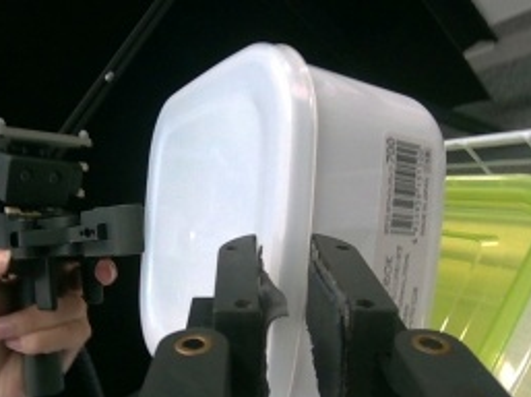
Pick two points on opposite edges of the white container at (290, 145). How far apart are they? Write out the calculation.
Actual span ~ 12.5 cm
Edge pixels: (148, 221), (436, 249)
Span in pixels = sqrt((436 - 148)**2 + (249 - 221)**2) = 289 px
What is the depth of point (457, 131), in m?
1.484
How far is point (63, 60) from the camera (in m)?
1.052
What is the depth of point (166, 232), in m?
0.198
